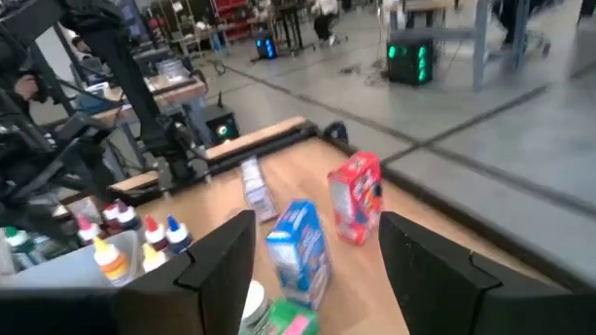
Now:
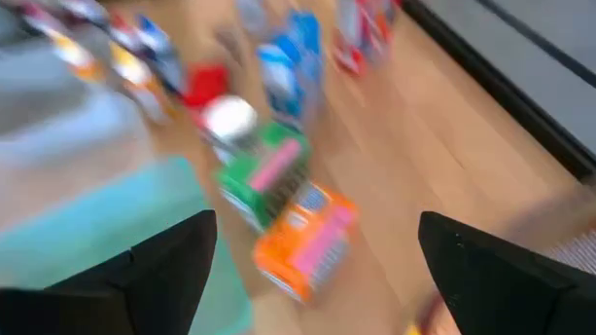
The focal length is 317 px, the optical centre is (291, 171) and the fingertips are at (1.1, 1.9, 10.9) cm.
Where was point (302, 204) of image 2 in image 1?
out of view
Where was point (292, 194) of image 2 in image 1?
out of view
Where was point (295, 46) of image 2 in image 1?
[297, 228]
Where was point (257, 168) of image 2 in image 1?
out of view
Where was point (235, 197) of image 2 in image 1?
out of view
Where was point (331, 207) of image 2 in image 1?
out of view
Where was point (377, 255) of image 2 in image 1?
out of view
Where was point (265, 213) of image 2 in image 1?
out of view
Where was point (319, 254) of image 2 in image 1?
out of view
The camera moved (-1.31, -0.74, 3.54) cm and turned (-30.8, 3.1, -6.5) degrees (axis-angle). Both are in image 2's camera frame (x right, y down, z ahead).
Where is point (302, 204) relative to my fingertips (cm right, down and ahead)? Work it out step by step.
Same point in image 1: out of view, so can't triangulate
Estimated depth ≈ 22.5 cm
Right of the camera = (x - centre x) * depth / focal length = (302 - 291) * 22.5 / 317 = 0.8 cm
Down from the camera = (y - centre y) * depth / focal length = (204 - 171) * 22.5 / 317 = 2.3 cm
From the fingertips = (right, down, depth) - fingertips = (0.8, 2.3, 22.5) - (1.1, 1.9, 10.9) = (-0.3, 0.4, 11.6) cm
Between the fingers? no
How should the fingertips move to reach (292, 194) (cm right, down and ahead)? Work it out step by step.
Same point in image 1: out of view, so can't triangulate
Estimated depth ≈ 30.6 cm
Right of the camera = (x - centre x) * depth / focal length = (292 - 291) * 30.6 / 317 = 0.1 cm
Down from the camera = (y - centre y) * depth / focal length = (194 - 171) * 30.6 / 317 = 2.2 cm
From the fingertips = (right, down, depth) - fingertips = (0.1, 2.2, 30.6) - (1.1, 1.9, 10.9) = (-1.0, 0.3, 19.7) cm
Between the fingers? no
